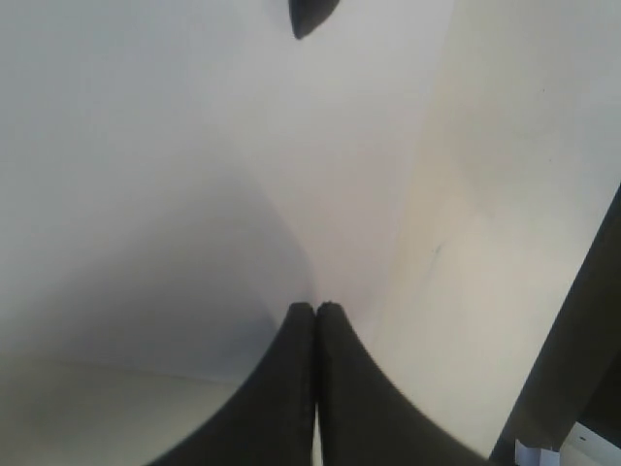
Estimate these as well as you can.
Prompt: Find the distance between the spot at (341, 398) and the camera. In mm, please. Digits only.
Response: 76

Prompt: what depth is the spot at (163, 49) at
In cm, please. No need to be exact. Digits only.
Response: 10

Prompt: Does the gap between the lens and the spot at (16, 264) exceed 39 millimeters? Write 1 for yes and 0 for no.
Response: 1

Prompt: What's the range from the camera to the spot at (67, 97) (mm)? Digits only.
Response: 89

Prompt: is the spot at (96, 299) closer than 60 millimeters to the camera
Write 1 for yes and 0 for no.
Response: 0

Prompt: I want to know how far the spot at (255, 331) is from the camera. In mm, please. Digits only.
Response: 116

